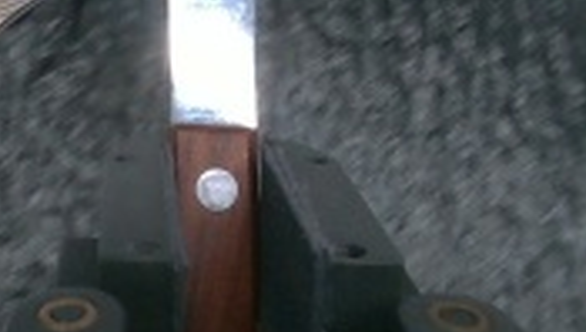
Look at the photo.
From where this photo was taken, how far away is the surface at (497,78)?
About 7.1 inches.

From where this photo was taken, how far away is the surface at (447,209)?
About 6.9 inches.

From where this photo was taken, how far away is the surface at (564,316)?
About 6.7 inches.

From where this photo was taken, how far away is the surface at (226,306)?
About 3.7 inches.

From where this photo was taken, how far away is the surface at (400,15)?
About 7.2 inches.

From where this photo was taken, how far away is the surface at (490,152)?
About 7.0 inches.

